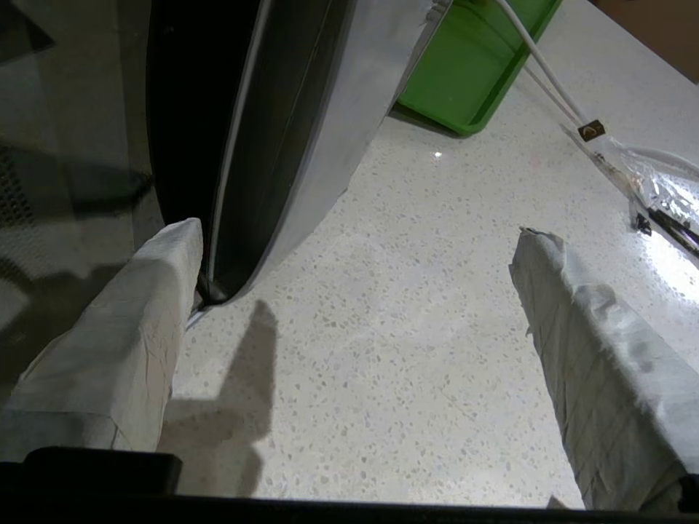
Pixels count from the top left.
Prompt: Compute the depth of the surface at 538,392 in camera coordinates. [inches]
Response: Roughly 12.9 in

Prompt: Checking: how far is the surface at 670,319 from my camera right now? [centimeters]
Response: Roughly 40.0 cm

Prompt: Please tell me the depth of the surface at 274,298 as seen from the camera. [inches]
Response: Roughly 11.4 in

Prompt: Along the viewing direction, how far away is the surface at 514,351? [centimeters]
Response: Roughly 33.6 cm

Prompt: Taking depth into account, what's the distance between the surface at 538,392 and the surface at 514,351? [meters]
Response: Roughly 0.031 m

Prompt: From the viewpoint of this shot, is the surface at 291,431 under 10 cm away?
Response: No

